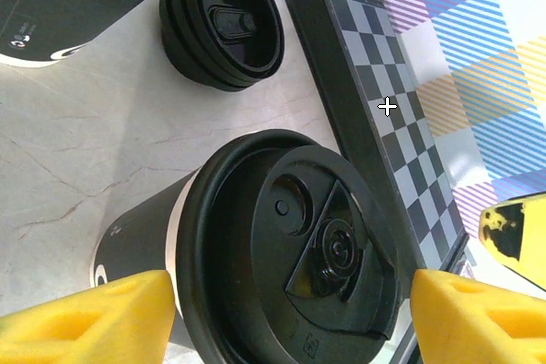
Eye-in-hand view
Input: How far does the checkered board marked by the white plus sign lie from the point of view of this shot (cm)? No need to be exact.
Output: 41 centimetres.
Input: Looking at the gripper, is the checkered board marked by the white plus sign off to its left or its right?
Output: Right.
